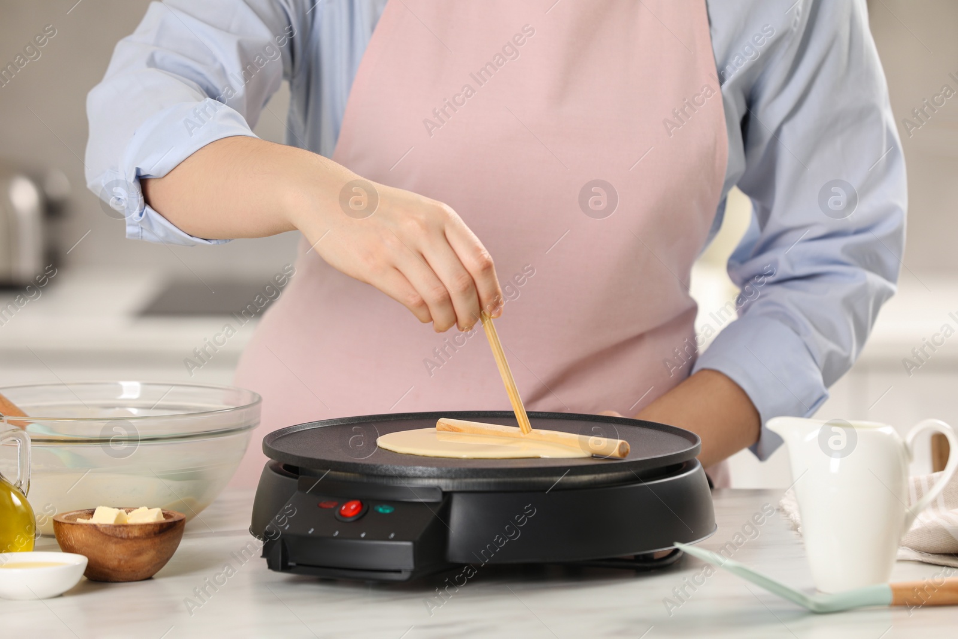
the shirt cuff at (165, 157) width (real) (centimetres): 11.6
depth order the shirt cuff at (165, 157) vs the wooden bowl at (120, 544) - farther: shirt cuff
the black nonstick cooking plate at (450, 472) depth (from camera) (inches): 34.9
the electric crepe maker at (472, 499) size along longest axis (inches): 11.6
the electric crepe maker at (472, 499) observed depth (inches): 34.8
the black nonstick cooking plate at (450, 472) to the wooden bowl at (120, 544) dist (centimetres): 22.0
